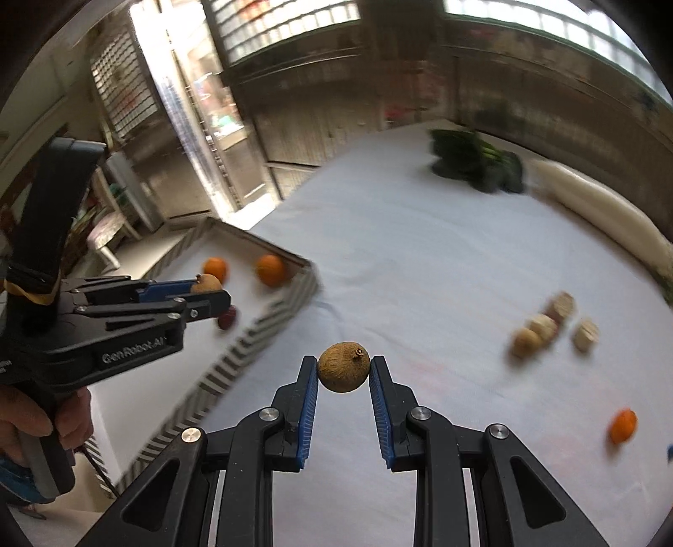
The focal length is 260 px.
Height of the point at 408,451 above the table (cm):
11.5
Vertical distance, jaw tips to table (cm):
7.4
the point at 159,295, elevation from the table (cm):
9.8
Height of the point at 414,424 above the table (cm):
11.2
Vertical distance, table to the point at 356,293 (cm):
0.0
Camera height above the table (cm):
19.7
